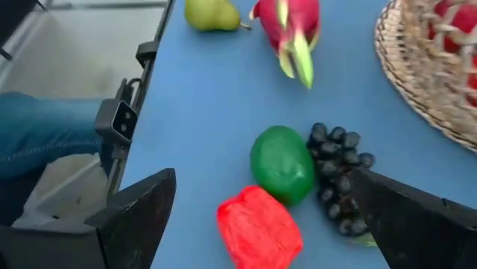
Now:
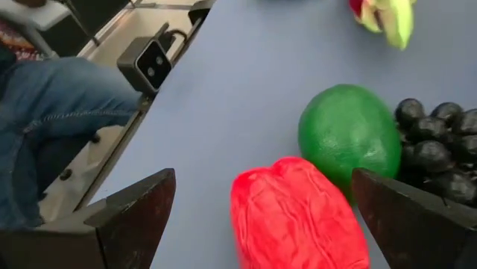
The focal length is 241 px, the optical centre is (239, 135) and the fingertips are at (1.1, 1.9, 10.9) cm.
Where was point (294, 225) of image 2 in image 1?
[259, 232]
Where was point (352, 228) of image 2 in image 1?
[291, 225]
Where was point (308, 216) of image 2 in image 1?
[266, 225]
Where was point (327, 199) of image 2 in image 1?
[275, 212]
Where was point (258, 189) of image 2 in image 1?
[234, 215]
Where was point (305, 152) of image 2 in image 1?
[258, 179]
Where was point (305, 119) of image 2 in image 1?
[254, 157]
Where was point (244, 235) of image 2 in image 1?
[232, 245]
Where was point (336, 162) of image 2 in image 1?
[277, 184]
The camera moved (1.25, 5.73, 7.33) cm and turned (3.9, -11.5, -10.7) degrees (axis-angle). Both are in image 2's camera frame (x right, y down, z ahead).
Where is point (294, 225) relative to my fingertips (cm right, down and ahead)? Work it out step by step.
In image 1: (259, 232)
Lens distortion: small
Without the rotation = (259, 232) rotated by (-3.9, 11.5, 10.7) degrees = (289, 262)
Disparity in y = 262 - 225 = 37 px
Pixels from centre = 262 - 135 = 127 px
Depth = (focal length * move down - pixels from centre * move ahead) / disparity = (241 * 5.73 - 127 * 7.33) / 37 = (1380.93 - 930.91) / 37 = 450.02 / 37 = 12.2 cm
Right of the camera = (x - centre x) * depth / focal length = (294 - 239) * 12.2 / 241 = 2.8 cm
Down from the camera = (y - centre y) * depth / focal length = (225 - 135) * 12.2 / 241 = 4.6 cm
From the fingertips = (right, down, depth) - fingertips = (2.8, 4.6, 12.2) - (1.1, 1.9, 10.9) = (1.7, 2.7, 1.3) cm
Between the fingers? no
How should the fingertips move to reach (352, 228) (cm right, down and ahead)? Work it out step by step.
In image 1: (291, 225)
Lens distortion: small
Without the rotation = (291, 225) rotated by (-3.9, 11.5, 10.7) degrees = (325, 264)
Disparity in y = 264 - 228 = 36 px
Pixels from centre = 264 - 135 = 129 px
Depth = (focal length * move down - pixels from centre * move ahead) / disparity = (241 * 5.73 - 129 * 7.33) / 36 = (1380.93 - 945.57) / 36 = 435.36 / 36 = 12.1 cm
Right of the camera = (x - centre x) * depth / focal length = (352 - 239) * 12.1 / 241 = 5.7 cm
Down from the camera = (y - centre y) * depth / focal length = (228 - 135) * 12.1 / 241 = 4.7 cm
From the fingertips = (right, down, depth) - fingertips = (5.7, 4.7, 12.1) - (1.1, 1.9, 10.9) = (4.6, 2.8, 1.2) cm
Between the fingers? no
